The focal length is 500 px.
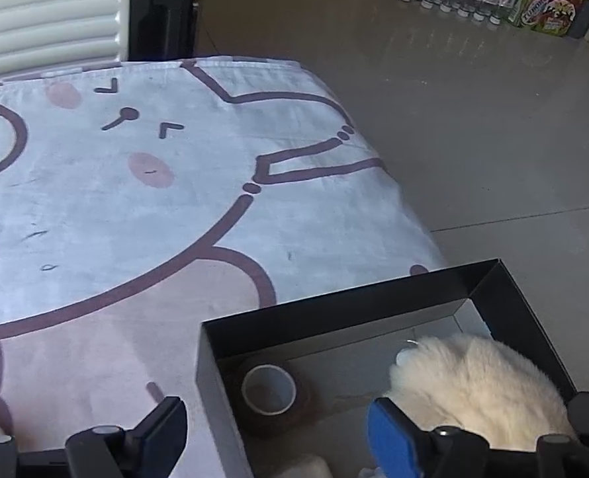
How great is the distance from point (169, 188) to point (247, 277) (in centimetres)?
10.1

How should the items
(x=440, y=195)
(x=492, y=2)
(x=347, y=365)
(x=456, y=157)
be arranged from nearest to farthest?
(x=347, y=365)
(x=440, y=195)
(x=456, y=157)
(x=492, y=2)

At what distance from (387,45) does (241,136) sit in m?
0.734

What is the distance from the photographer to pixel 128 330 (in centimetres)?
29.0

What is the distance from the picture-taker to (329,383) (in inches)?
11.58

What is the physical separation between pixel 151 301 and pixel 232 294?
54mm

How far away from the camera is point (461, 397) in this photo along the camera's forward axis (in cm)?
24.8

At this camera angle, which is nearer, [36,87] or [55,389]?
[55,389]

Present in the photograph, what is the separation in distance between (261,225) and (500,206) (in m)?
0.513

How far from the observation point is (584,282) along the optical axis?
67.6cm

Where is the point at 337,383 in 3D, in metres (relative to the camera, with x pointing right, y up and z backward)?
(0.027, -0.089, -0.295)

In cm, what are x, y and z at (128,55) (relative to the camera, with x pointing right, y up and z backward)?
(-17.1, 19.6, -47.4)

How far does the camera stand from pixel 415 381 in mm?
266

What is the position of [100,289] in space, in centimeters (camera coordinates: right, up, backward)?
(-12.7, -3.2, -30.5)

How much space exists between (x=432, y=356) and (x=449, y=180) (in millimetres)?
532

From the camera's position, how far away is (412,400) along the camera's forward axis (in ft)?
0.852

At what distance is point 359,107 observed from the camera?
827mm

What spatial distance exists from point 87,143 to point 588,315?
0.688 m

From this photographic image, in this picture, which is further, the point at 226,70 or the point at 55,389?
the point at 226,70

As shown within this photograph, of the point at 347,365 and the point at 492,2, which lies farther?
the point at 492,2

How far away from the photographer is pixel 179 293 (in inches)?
12.44

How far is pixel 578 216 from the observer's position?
30.78 inches

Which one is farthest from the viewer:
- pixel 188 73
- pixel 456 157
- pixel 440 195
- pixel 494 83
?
pixel 494 83
